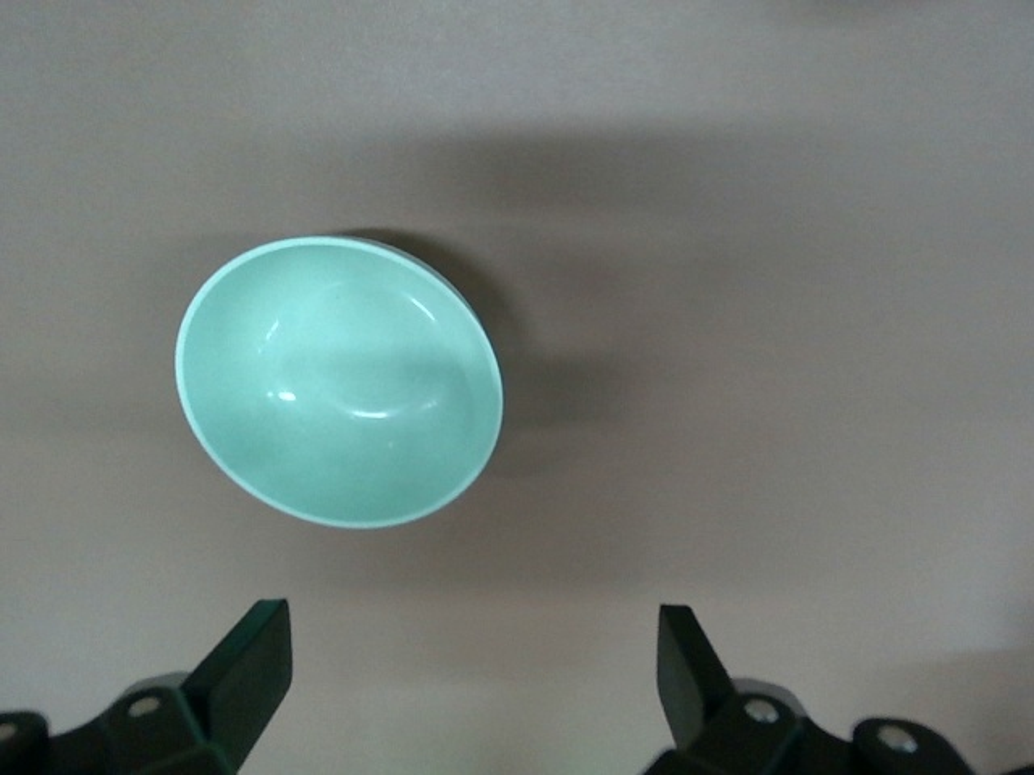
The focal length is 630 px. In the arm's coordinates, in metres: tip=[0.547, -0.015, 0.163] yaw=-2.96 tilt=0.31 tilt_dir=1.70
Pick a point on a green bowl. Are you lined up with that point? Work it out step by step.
Green bowl: pixel (340, 383)
Spot straight below the gripper: (497, 414)
Gap right in the image: about -0.080 m
Gap up in the image: about -0.003 m
Image right, in the arm's axes = (cos(yaw), sin(yaw)) = (cos(-2.96), sin(-2.96)) = (-0.984, -0.181)
Image up, in the arm's axes = (-sin(yaw), cos(yaw)) = (0.181, -0.984)
Move = gap right * image right + gap up * image up = -0.080 * (-0.984, -0.181) + (-0.003) * (0.181, -0.984) = (0.078, 0.017) m
Goal = tip + move = (0.547, -0.015) + (0.078, 0.017) = (0.625, 0.002) m
Distance to move = sqrt(0.078^2 + 0.017^2) = 0.080 m
Lined up (within 0.02 m)? 0.080 >= 0.02, so no
